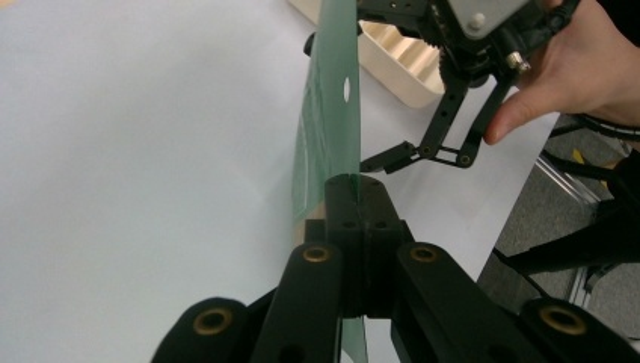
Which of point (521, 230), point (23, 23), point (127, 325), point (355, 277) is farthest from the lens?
point (521, 230)

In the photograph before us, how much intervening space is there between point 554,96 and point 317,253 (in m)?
0.186

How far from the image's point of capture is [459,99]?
0.192 meters

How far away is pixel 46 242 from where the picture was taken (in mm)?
245

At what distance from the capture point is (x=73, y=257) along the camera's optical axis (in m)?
0.247

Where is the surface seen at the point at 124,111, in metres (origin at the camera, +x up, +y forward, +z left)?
(0.062, 0.287, 0.173)

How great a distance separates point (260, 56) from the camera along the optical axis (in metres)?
0.343

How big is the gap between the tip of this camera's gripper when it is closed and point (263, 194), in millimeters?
200

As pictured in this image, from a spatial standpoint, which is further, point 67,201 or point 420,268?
point 67,201

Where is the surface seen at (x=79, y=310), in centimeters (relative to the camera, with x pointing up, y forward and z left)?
(-9.5, 24.0, 17.8)

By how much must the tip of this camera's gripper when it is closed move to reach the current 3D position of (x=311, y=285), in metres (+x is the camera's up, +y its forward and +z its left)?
(-0.012, -0.051, 0.011)

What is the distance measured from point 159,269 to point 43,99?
0.173 meters

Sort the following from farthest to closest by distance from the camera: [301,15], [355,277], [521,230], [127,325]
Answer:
[521,230] → [301,15] → [127,325] → [355,277]

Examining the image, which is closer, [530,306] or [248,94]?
[530,306]

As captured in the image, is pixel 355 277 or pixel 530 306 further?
pixel 355 277

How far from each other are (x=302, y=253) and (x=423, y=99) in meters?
0.324

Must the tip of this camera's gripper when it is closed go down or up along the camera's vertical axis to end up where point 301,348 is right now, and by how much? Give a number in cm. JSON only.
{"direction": "down", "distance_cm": 1.8}

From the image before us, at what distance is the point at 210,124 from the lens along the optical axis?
0.307 metres

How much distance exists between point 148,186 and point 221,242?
7.7cm

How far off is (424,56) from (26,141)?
0.409m

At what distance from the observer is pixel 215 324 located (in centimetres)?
5.8

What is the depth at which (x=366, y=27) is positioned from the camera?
15.22 inches

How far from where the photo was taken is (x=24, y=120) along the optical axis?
0.860 feet

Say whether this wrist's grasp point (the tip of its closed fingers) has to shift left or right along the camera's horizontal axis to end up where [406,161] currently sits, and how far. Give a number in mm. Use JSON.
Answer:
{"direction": "right", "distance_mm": 45}

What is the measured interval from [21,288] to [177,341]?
0.268 m

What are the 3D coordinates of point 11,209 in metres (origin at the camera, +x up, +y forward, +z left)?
(-0.021, 0.244, 0.231)

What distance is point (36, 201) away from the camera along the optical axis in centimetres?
25.0
